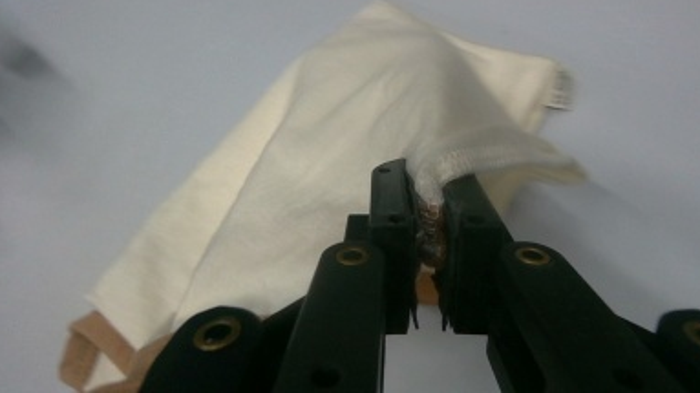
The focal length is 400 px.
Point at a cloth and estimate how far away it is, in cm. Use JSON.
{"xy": [242, 223], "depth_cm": 17.7}
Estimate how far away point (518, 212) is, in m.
0.17
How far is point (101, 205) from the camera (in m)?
0.21
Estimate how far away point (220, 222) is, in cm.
18.9
